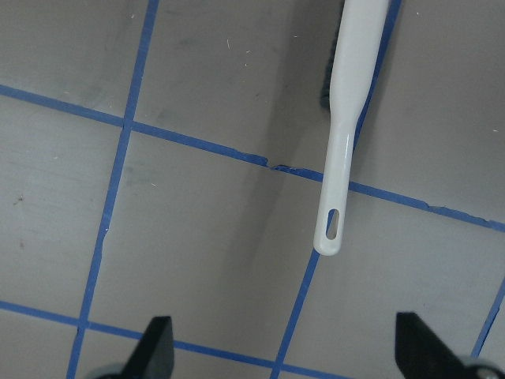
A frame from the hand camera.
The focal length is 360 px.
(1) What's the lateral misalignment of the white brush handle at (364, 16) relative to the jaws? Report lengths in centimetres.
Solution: 8.6 centimetres right
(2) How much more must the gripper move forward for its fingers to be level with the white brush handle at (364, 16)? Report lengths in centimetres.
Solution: 18.6 centimetres
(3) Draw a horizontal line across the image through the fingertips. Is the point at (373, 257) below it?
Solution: no
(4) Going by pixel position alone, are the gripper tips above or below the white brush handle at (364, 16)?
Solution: below
